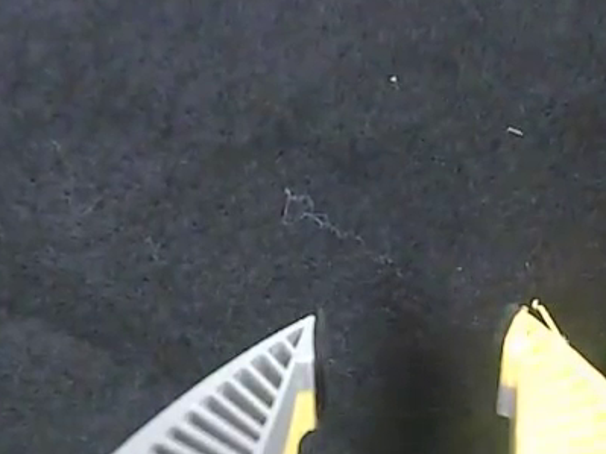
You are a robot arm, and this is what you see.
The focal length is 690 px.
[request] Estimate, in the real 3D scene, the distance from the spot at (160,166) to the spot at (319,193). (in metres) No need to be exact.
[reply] That's roughly 0.03 m.
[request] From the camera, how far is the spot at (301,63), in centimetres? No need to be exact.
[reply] The depth is 14 cm.
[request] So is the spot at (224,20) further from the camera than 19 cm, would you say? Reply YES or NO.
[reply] NO.
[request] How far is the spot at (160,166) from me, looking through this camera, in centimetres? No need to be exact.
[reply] 15 cm from the camera.
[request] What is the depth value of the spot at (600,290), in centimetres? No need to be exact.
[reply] About 15 cm from the camera.
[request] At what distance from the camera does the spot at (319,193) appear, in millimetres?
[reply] 148 mm from the camera.
